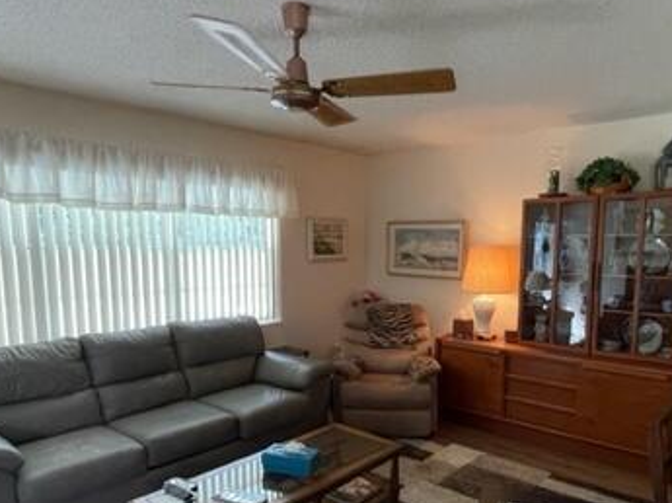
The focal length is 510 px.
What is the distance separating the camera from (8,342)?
3.15m

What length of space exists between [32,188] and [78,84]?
0.65m

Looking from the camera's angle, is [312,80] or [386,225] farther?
[386,225]

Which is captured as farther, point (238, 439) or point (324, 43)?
point (238, 439)

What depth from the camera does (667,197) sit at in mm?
3058

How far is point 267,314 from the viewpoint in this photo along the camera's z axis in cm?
441

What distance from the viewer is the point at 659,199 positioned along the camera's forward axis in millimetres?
3102

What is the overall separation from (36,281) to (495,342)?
3.16m

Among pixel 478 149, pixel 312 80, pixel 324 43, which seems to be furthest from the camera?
pixel 478 149

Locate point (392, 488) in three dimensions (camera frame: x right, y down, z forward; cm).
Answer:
(32, 131, 265)

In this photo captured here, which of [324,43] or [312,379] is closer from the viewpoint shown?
[324,43]

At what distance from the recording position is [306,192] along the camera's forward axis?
183 inches

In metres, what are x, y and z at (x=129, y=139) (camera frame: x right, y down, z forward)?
(-1.33, -0.70, 3.61)

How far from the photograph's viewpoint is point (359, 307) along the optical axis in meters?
4.65

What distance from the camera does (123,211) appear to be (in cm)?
360

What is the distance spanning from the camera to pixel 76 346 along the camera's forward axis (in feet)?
10.5

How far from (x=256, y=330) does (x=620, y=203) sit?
2.75 m

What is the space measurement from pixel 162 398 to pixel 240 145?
2005 millimetres

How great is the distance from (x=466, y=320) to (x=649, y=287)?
1.40m

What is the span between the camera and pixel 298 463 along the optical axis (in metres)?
2.30

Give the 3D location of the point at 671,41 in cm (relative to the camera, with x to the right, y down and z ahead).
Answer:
(145, -89, 220)

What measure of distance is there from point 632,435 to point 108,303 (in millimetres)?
3539

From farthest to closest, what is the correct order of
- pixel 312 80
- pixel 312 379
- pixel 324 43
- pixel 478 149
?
pixel 478 149 > pixel 312 379 > pixel 312 80 > pixel 324 43
